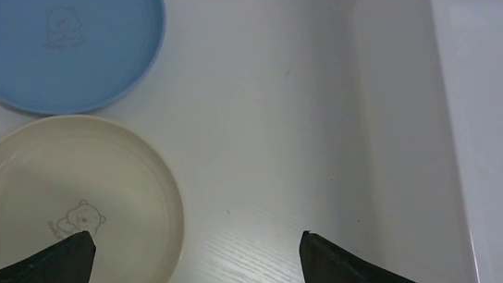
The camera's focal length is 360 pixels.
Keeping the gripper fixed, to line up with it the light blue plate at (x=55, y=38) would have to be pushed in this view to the right.
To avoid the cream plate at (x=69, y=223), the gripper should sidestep right.
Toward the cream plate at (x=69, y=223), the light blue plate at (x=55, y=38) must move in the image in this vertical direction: down.
